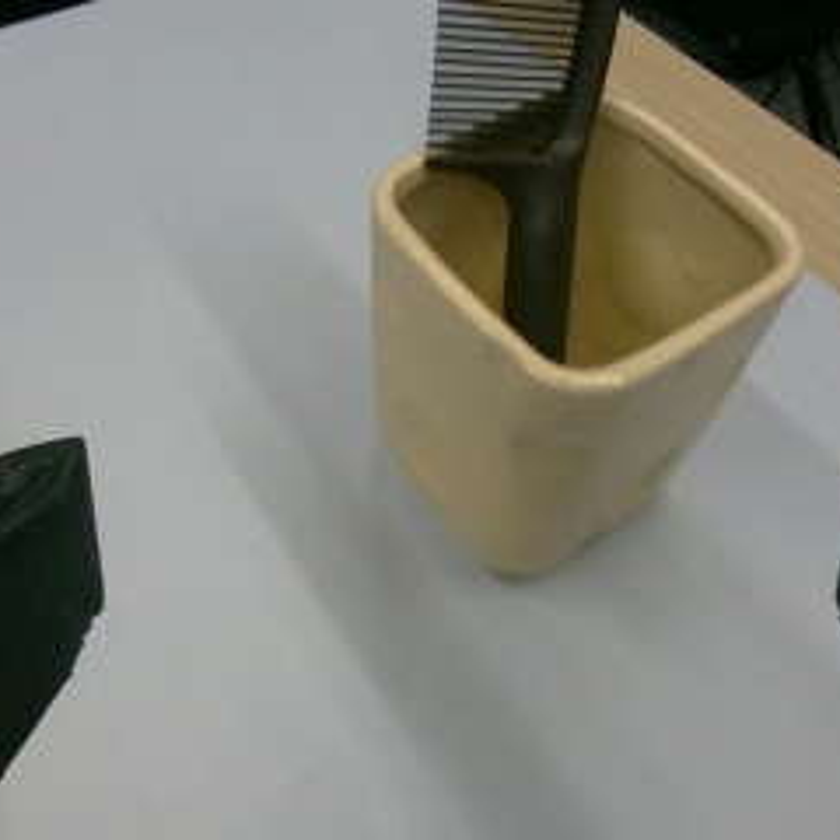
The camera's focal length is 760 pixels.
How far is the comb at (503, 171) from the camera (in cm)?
19.7
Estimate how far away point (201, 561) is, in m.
0.246
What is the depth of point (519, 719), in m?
0.219
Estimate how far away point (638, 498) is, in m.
0.238
